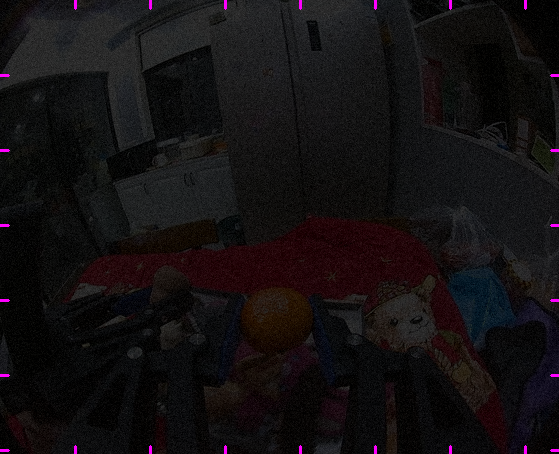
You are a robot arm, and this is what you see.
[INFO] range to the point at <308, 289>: 14.0 inches
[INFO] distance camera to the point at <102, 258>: 20.2 inches
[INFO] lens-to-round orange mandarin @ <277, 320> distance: 3.6 inches
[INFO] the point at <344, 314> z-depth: 11.0 inches
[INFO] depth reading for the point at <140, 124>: 63.8 inches
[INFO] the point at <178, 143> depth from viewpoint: 68.1 inches
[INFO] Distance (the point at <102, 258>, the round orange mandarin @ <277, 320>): 27.1 inches
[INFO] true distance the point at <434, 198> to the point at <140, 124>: 97.0 inches
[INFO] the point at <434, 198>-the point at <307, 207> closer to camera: the point at <434, 198>
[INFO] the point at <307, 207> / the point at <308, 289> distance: 36.8 inches
